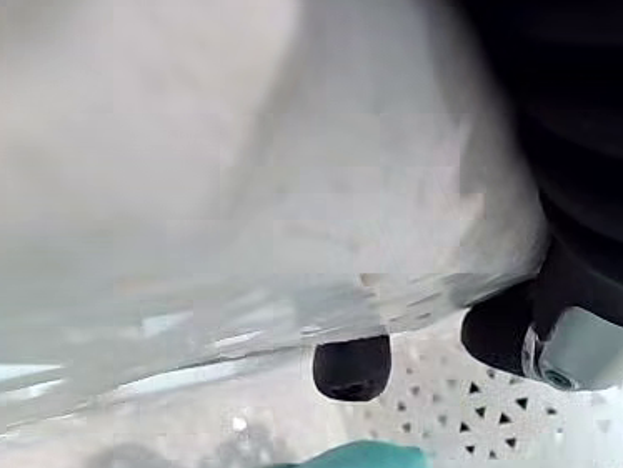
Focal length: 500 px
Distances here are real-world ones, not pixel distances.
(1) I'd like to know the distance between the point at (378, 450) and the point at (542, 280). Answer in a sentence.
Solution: The actual distance between the point at (378, 450) and the point at (542, 280) is close to 7.9 cm.
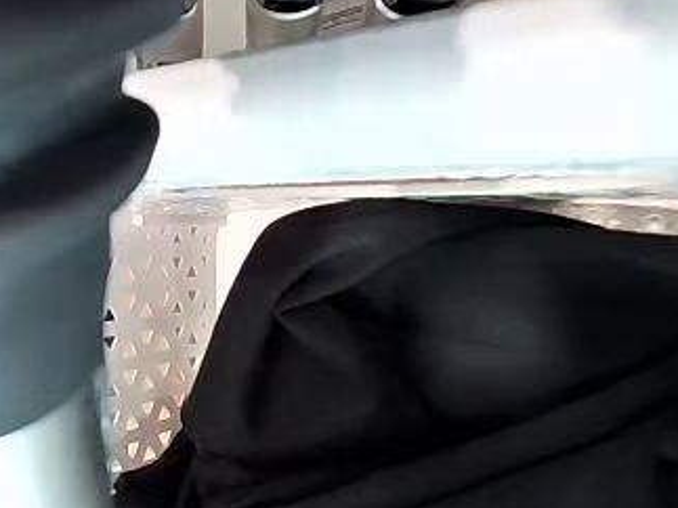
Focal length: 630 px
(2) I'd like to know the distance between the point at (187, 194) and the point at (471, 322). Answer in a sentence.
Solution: The actual distance between the point at (187, 194) and the point at (471, 322) is close to 8.8 cm.
